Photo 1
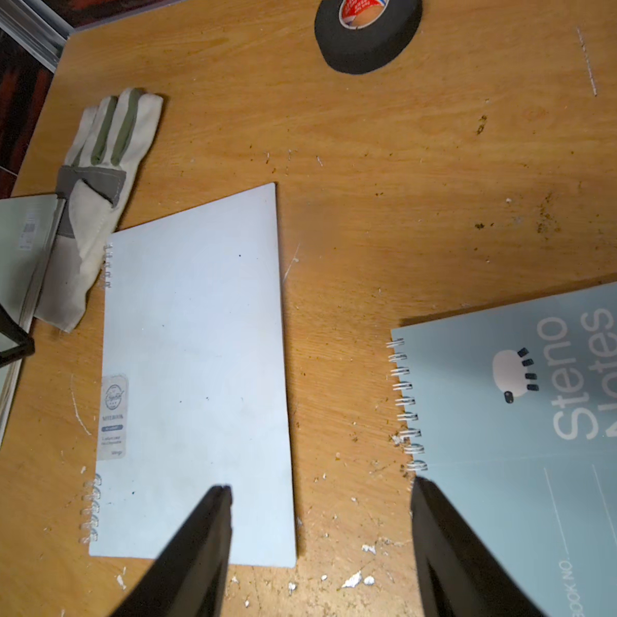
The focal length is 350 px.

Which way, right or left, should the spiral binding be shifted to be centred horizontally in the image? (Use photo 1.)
right
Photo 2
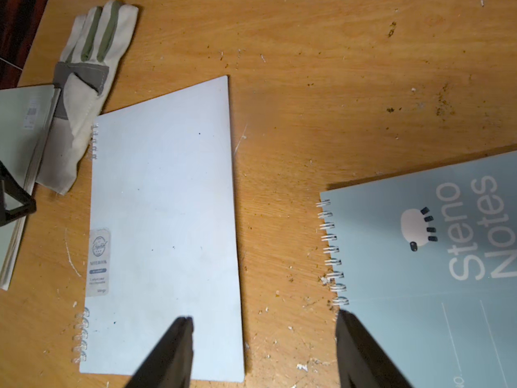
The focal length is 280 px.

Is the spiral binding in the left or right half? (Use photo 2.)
left
